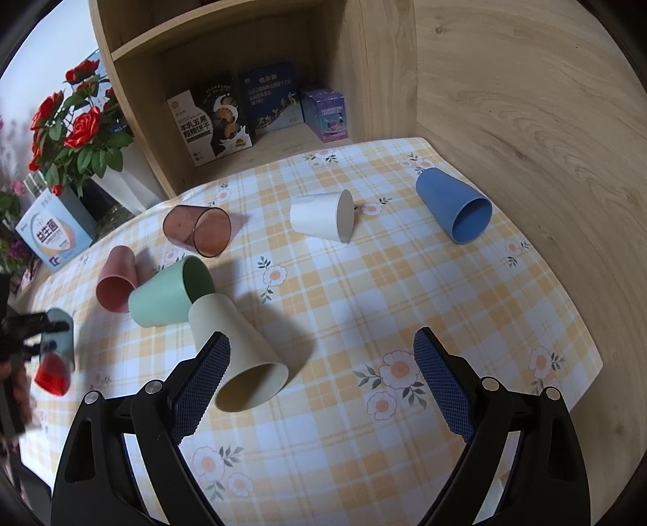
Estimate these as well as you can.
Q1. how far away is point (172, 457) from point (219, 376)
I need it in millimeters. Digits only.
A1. 56

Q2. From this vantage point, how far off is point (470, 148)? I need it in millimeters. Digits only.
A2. 344

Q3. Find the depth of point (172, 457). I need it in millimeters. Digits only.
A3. 42

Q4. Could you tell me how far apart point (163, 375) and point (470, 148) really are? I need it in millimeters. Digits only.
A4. 576

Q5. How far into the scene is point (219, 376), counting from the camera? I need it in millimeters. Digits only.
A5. 97

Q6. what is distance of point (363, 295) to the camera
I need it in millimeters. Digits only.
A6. 273

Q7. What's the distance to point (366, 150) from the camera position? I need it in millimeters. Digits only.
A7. 456

